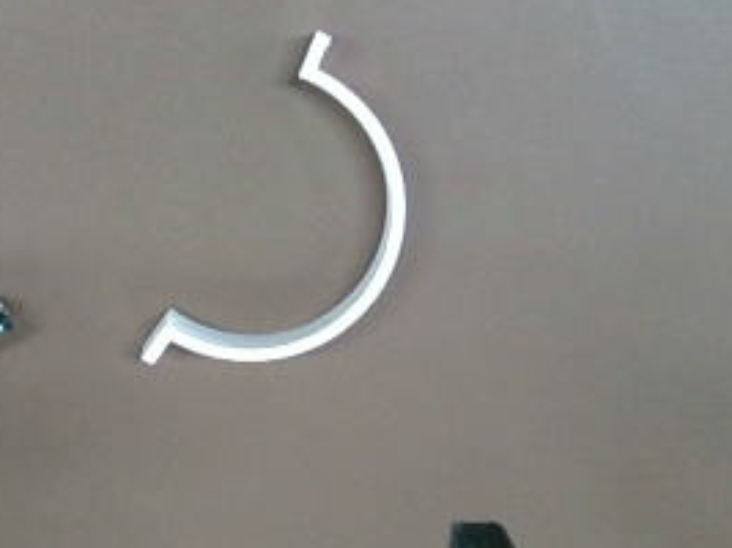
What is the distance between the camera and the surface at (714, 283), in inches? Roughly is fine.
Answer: 23 in
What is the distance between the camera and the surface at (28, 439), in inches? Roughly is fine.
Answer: 22 in
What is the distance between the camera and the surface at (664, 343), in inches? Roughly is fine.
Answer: 23 in
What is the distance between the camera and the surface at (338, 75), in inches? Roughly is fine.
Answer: 22 in
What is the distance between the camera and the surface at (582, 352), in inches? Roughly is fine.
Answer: 23 in
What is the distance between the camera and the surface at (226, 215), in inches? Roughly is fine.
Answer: 22 in
